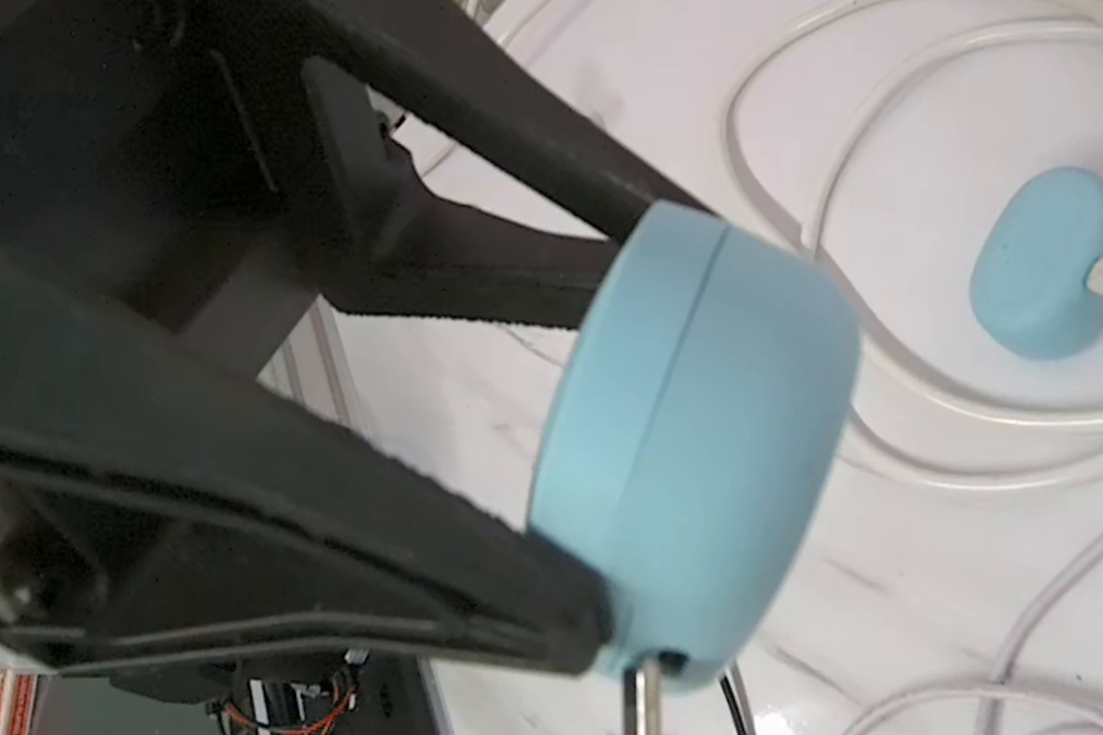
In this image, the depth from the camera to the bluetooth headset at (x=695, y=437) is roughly 9.0 cm.
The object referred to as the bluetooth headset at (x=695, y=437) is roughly 4.2 cm long.
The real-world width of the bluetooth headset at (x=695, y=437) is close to 2.6 cm.
